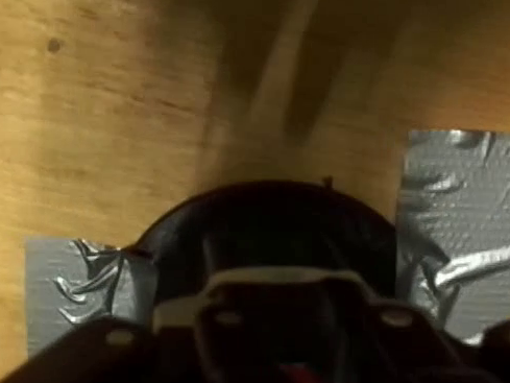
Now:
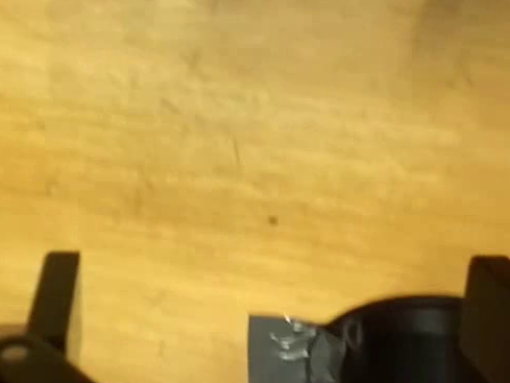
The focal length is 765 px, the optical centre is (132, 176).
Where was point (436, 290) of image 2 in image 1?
[273, 174]
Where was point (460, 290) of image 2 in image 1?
[300, 175]
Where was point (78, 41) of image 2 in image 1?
out of view
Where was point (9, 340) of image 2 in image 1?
on the gripper
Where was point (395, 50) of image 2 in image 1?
out of view
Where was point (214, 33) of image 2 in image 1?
out of view
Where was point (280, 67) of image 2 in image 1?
out of view
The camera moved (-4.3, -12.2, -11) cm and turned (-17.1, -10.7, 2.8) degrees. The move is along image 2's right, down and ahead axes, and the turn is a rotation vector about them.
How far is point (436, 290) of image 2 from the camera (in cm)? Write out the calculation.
In image 1: (273, 174)
Lens distortion: small
Corrected for the turn = (273, 174) rotated by (17.1, 10.7, -2.8) degrees = (434, -81)
Disparity in y = -81 - 290 = -371 px
Pixels from centre = -81 - 176 = -257 px
Depth = (focal length * move down - pixels from centre * move ahead) / disparity = (765 * (-12.2) - (-257) * (-11)) / (-371) = (-9333 - 2827) / (-371) = -12160 / (-371) = 32.8 cm
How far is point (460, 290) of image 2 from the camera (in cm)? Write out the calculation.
In image 1: (300, 175)
Lens distortion: small
Corrected for the turn = (300, 175) rotated by (17.1, 10.7, -2.8) degrees = (466, -82)
Disparity in y = -82 - 290 = -372 px
Pixels from centre = -82 - 176 = -258 px
Depth = (focal length * move down - pixels from centre * move ahead) / disparity = (765 * (-12.2) - (-258) * (-11)) / (-372) = (-9333 - 2838) / (-372) = -12171 / (-372) = 32.7 cm
